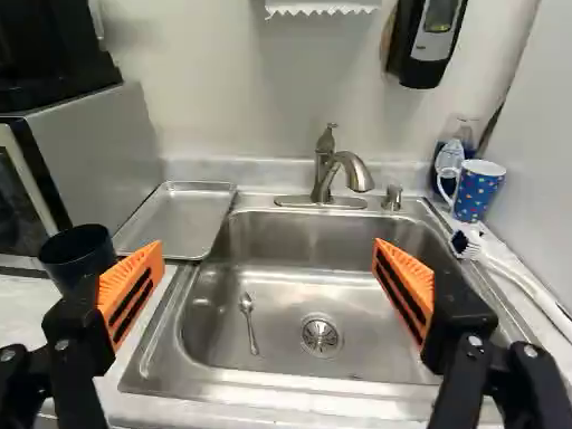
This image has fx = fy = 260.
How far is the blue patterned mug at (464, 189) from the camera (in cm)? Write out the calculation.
Real span ≈ 13.0 cm
Endpoints: (453, 213), (479, 161)
Apparent span = √((479 - 453)² + (213 - 161)²) = 58 px
Distance from the camera = focal length · real span / apparent span = 260 · 13.0 / 58 = 58.3 cm
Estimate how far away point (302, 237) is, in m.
0.688
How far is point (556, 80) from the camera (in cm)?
45.4
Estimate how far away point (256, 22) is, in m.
0.597
